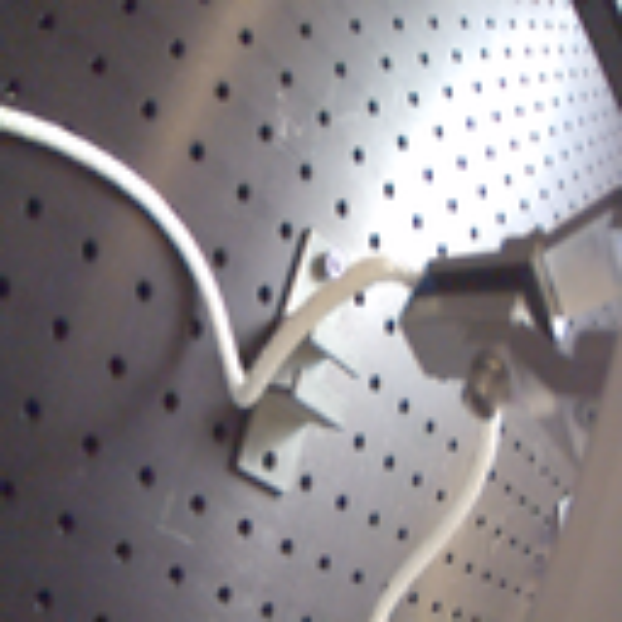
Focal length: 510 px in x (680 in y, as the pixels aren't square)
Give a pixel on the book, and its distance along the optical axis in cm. No book visible
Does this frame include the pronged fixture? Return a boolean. True
